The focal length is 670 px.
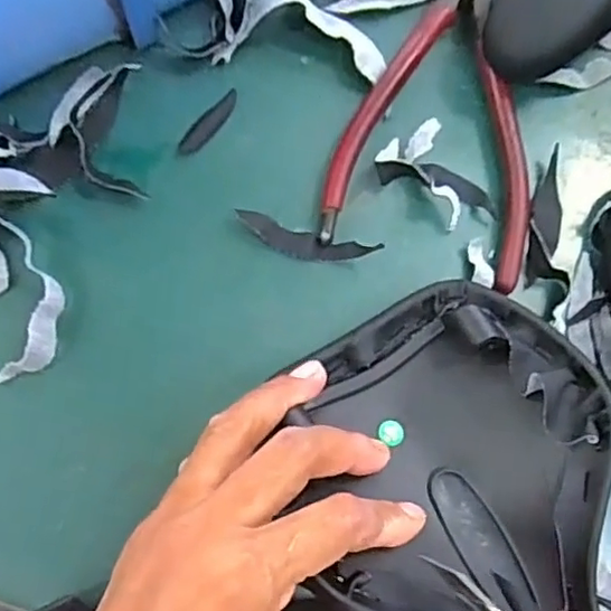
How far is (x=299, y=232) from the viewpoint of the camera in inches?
11.24

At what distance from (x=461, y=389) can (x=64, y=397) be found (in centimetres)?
15.7

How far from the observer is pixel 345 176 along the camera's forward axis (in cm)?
28.6

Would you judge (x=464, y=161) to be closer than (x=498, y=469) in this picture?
No

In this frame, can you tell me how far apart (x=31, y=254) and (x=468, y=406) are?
0.18m

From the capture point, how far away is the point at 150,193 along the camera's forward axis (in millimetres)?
289

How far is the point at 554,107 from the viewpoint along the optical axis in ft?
0.99

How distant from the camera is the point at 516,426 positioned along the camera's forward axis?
248 millimetres

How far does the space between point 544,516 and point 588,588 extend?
33mm

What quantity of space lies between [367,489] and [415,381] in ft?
0.16

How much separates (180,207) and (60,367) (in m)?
0.08

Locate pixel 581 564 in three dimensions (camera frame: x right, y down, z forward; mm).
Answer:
(104, 97, 230)

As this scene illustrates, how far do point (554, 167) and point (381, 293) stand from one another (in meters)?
0.09

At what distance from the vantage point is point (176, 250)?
286 millimetres

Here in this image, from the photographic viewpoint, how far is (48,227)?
0.28m

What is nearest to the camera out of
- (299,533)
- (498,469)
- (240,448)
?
(299,533)

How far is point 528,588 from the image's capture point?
9.25 inches

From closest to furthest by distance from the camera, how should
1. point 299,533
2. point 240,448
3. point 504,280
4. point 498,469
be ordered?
1. point 299,533
2. point 240,448
3. point 498,469
4. point 504,280

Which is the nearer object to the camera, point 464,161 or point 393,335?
point 393,335

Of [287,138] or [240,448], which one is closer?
[240,448]

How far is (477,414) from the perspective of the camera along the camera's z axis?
10.01 inches

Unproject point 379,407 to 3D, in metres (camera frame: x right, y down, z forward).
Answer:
(0.030, 0.041, 0.259)

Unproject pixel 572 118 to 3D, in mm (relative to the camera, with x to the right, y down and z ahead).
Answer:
(117, -79, 303)
